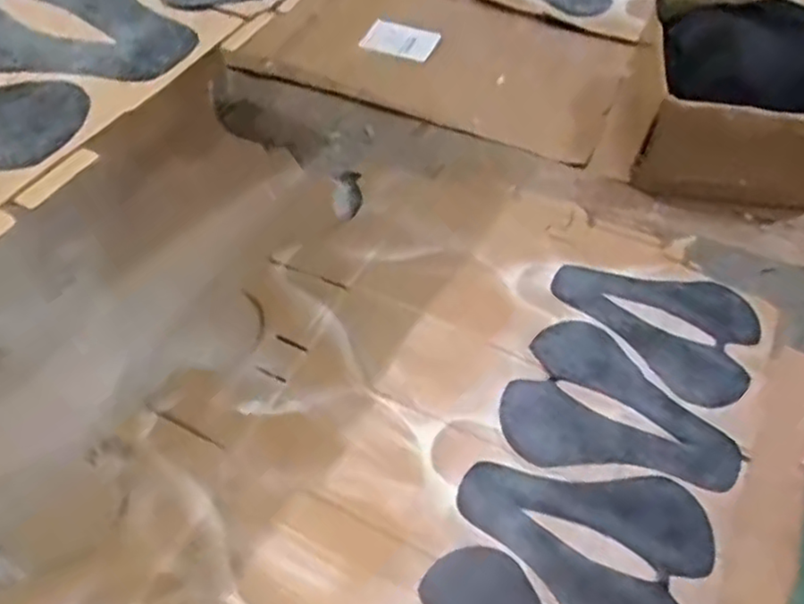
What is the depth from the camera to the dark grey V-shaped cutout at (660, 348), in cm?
82.7
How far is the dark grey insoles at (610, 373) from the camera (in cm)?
73.9
